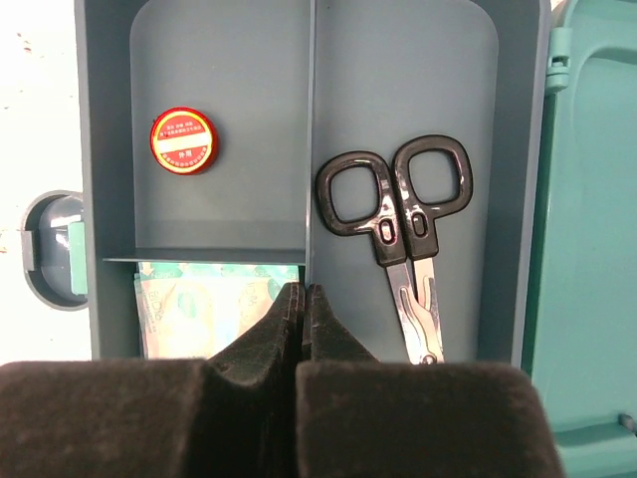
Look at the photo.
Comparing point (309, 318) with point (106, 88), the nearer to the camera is point (309, 318).
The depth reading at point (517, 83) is 14.4cm.
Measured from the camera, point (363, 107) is 15.5cm away.
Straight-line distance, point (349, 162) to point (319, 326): 8.0cm.
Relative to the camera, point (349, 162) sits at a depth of 15.7cm.
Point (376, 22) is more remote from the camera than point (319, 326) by 5.5cm.
